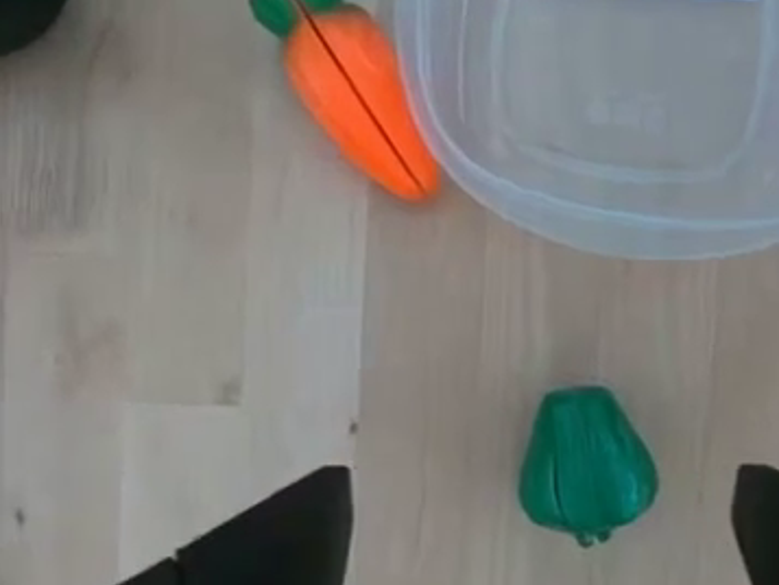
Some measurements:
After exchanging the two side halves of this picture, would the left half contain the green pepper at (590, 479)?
yes
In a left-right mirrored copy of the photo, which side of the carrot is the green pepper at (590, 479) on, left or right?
left
